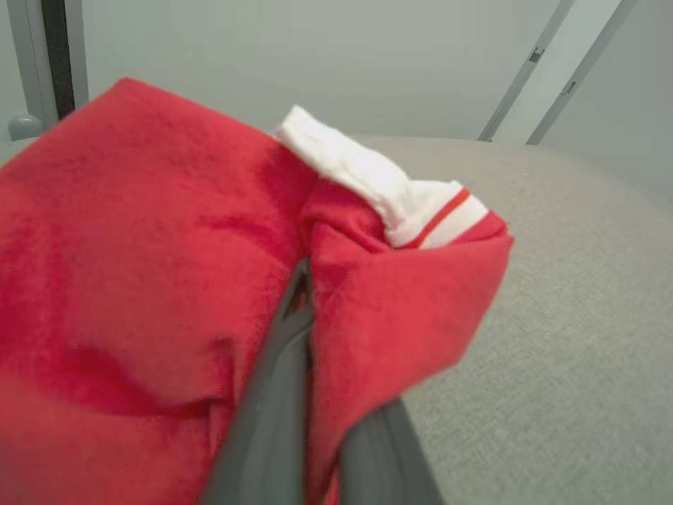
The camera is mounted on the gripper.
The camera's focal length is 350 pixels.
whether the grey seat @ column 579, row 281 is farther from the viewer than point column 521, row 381 yes
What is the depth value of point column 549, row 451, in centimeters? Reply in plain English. In camera coordinates, point column 549, row 451 has a depth of 14.0 cm.
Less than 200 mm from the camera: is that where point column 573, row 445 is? yes
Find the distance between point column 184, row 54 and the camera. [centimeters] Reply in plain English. The depth of point column 184, row 54 is 47.7 cm.
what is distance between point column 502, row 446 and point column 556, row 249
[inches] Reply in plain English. In the real scene, point column 502, row 446 and point column 556, row 249 are separated by 7.5 in, point to point.
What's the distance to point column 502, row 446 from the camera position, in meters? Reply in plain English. The range from the camera to point column 502, row 446 is 0.135 m.
